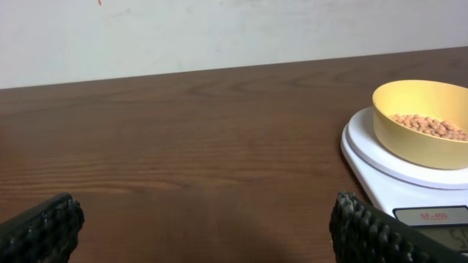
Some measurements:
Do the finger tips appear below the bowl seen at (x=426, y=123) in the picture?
Yes.
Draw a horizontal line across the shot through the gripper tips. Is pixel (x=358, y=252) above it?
No.
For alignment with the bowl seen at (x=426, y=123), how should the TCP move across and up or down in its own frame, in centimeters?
In gripper coordinates, pointing the fingers straight at the bowl seen at (x=426, y=123) calls for a shift of 24.6 cm right and 6.6 cm down.
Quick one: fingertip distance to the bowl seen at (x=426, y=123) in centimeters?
Measured at the fingertips, my distance to the bowl seen at (x=426, y=123) is 32.1 cm.
